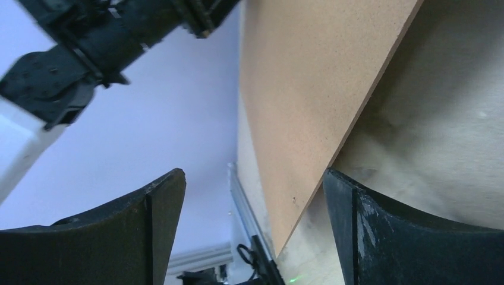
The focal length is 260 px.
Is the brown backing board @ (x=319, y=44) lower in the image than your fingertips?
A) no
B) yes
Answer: A) no
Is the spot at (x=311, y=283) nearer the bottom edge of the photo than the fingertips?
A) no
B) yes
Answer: B) yes
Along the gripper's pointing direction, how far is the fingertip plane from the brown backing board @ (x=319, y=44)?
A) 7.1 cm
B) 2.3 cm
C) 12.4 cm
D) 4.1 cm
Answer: A) 7.1 cm
